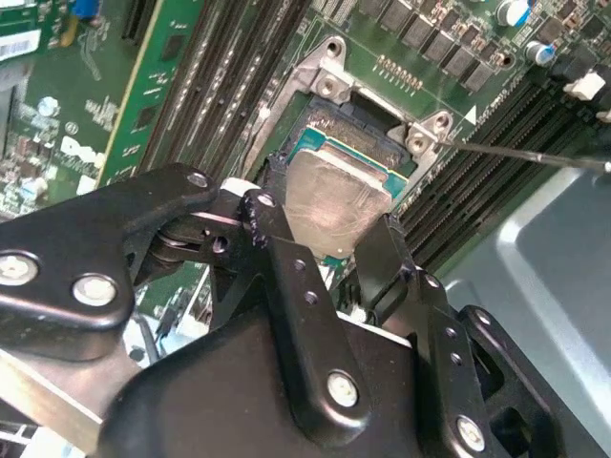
Between the cpu seen at (334, 189) and the spot at pixel (157, 238), what's closest to the camera?

the spot at pixel (157, 238)

From the viewpoint of this shot, is the spot at pixel (256, 351) under 40 millimetres away? Write 1 for yes and 0 for no.

0

Q: distance between the spot at pixel (157, 238) and the cpu seen at (334, 189)?

~69 millimetres

Can you estimate how far the spot at pixel (162, 367) is from the spot at pixel (312, 378)?

~23 millimetres

Along the viewing direction, how far away is the spot at pixel (292, 331)?

~69 millimetres

I need the depth offset of the spot at pixel (314, 145) relative to the spot at pixel (312, 378), please.

~76 millimetres

Of the spot at pixel (299, 213) and the spot at pixel (162, 367), which one is farther from the camera?

the spot at pixel (299, 213)

Find the real distance, not the image one, between the spot at pixel (256, 351) and the spot at pixel (299, 213).

~86 millimetres

